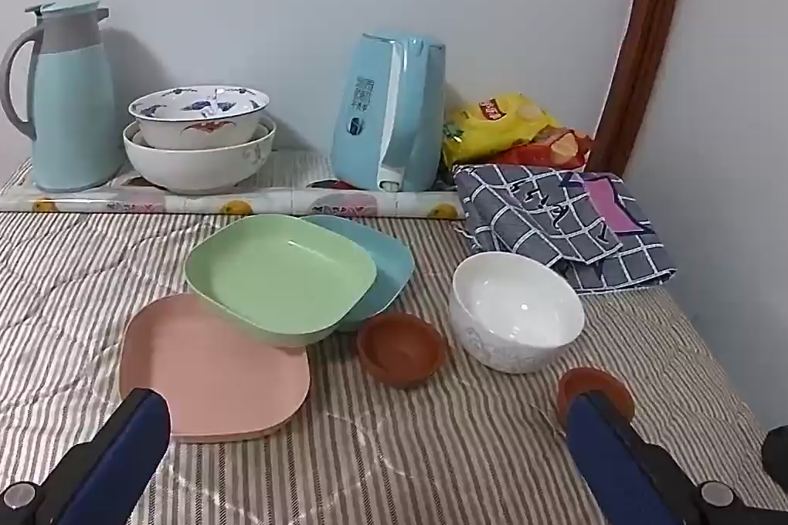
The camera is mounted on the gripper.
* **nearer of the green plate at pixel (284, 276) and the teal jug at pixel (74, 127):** the green plate
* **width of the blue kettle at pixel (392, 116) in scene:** 13.1cm
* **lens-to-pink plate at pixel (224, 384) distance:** 34.3cm
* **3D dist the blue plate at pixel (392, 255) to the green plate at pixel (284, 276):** 12.1cm
